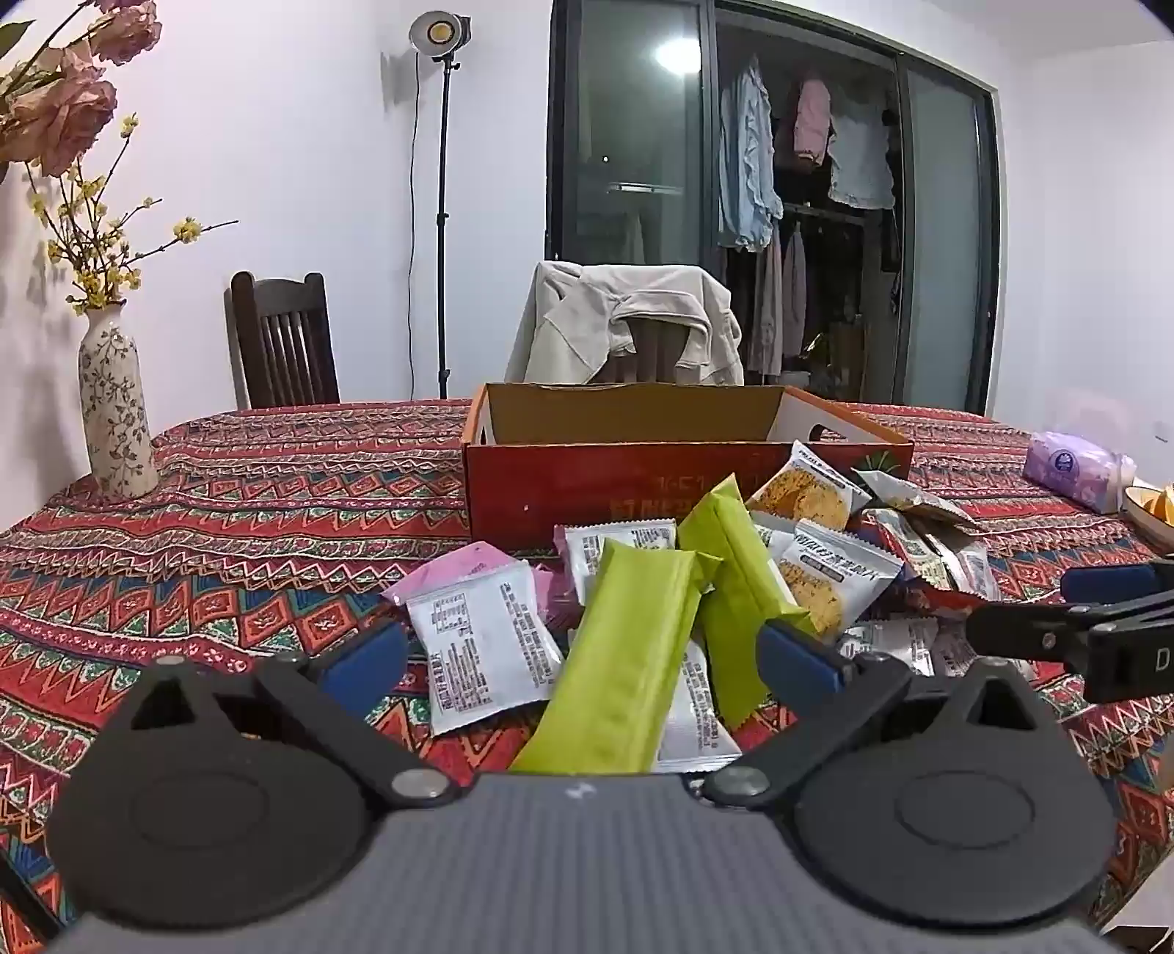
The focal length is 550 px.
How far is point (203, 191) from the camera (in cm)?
62.4
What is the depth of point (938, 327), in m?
2.239
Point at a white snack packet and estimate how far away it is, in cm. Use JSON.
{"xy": [491, 650], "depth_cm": 22.2}
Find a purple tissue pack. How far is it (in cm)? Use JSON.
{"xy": [1049, 452], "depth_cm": 47.3}
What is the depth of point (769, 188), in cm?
238.3
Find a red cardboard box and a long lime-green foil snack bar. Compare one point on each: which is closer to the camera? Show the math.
Red cardboard box: pixel (613, 452), depth ≈ 32.9 cm
Long lime-green foil snack bar: pixel (601, 723), depth ≈ 16.6 cm
Comparison: 16.6 < 32.9
Closer: long lime-green foil snack bar
